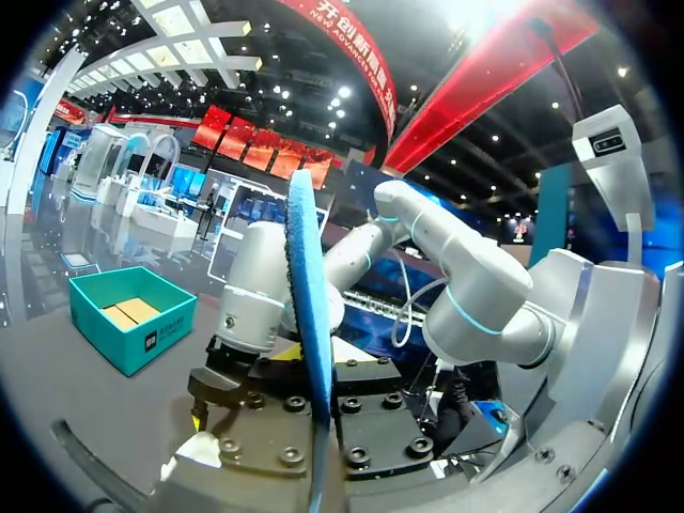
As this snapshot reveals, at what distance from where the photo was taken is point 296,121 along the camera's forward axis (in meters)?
6.062

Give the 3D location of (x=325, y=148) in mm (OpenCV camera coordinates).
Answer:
(-274, -3329, 6450)

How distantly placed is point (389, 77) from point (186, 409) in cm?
496.7

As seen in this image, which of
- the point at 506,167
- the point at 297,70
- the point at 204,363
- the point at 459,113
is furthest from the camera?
the point at 506,167

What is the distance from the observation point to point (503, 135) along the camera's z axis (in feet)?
11.794

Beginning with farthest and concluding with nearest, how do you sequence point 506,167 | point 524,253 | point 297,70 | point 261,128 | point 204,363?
1. point 261,128
2. point 524,253
3. point 506,167
4. point 297,70
5. point 204,363

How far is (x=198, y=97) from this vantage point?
4956 mm

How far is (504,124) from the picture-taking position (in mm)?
3277

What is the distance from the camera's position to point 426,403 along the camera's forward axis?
1296mm

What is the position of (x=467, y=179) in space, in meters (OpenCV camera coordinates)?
(4.233, -2.436, 5.999)

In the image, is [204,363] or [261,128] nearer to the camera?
[204,363]

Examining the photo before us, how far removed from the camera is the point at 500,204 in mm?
5979

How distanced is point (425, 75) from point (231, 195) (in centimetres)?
575.1

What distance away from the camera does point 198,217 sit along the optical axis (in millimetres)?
5417

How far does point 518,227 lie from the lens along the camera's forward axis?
5.525 metres

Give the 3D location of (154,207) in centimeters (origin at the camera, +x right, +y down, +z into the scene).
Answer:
(-426.9, -113.6, 403.4)

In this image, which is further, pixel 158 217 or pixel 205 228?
pixel 205 228

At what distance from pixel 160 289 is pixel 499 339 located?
969 millimetres

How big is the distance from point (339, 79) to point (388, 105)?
1235 millimetres

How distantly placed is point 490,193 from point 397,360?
21.863 ft

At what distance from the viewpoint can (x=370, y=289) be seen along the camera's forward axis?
2.411 meters

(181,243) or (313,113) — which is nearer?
(181,243)

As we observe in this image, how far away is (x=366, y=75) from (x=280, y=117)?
161.05 inches
